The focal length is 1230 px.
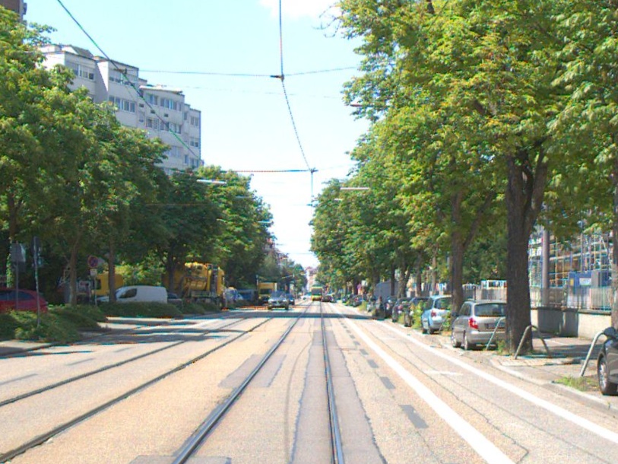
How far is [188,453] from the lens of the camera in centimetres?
1153

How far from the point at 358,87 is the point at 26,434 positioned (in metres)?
32.1

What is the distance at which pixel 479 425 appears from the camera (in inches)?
570

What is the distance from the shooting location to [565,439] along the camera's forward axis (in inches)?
522

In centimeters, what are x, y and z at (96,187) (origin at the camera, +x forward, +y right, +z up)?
(4750, -815, 162)

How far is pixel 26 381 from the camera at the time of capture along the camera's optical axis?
20.8 metres

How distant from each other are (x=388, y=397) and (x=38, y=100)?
25327mm

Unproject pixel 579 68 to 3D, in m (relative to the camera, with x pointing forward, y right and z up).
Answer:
(19.07, 4.21, 2.42)

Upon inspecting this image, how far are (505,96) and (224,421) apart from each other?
16412mm

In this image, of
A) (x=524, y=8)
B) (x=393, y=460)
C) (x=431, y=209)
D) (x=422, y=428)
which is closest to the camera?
(x=393, y=460)

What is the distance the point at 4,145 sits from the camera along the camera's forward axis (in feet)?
133

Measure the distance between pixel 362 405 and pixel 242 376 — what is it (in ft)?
20.2

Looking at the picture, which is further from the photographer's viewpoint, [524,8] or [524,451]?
[524,8]

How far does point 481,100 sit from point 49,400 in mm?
14651

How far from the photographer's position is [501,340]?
3195 centimetres

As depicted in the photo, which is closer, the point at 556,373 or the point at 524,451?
the point at 524,451

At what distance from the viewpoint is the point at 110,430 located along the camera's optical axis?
1348cm

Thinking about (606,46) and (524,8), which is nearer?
(606,46)

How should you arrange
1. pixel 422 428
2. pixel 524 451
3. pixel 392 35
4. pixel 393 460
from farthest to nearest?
pixel 392 35 > pixel 422 428 > pixel 524 451 > pixel 393 460

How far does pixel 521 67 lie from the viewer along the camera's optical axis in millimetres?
28953

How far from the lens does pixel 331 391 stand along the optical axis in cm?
1971

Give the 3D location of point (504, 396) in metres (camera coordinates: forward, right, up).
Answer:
(19.30, 3.10, -2.49)

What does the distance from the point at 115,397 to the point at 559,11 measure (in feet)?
31.7
